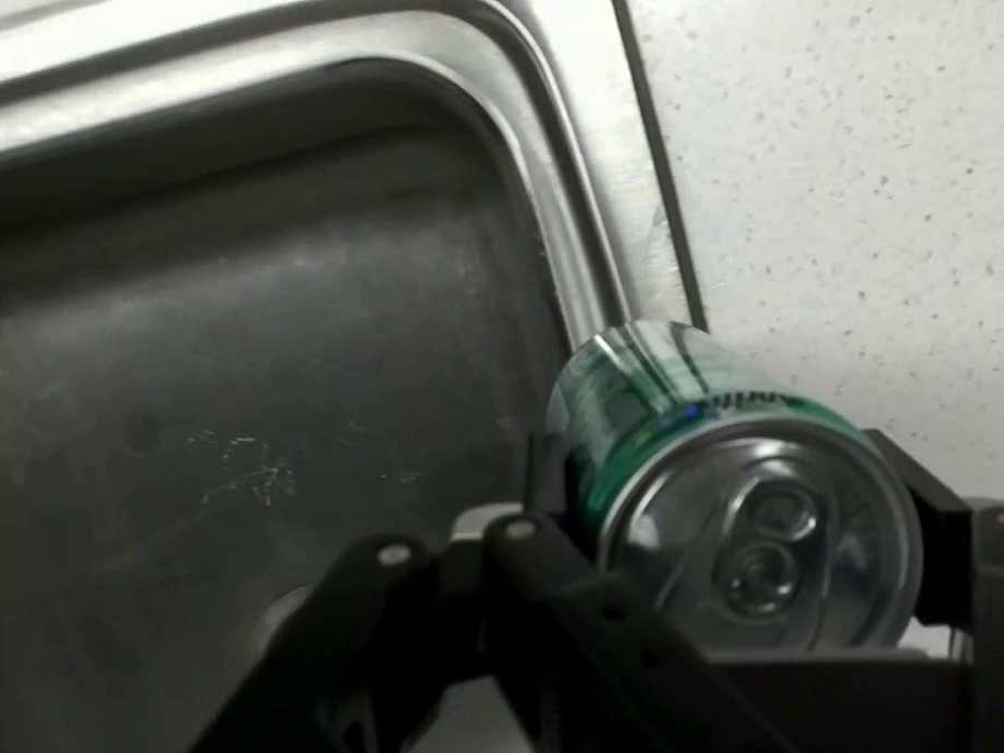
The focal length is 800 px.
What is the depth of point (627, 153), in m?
0.284
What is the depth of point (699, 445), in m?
0.136
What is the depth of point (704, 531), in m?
0.139
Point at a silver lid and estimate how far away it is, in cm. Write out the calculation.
Position in the image: (764, 534)
Endpoints: (602, 553), (916, 519)
Span in the image = sqrt((916 - 602)^2 + (553 - 519)^2) = 316 px
Actual span: about 5.4 cm
Depth = focal length * actual span / span in the image = 800 * 5.4 / 316 = 13.7 cm
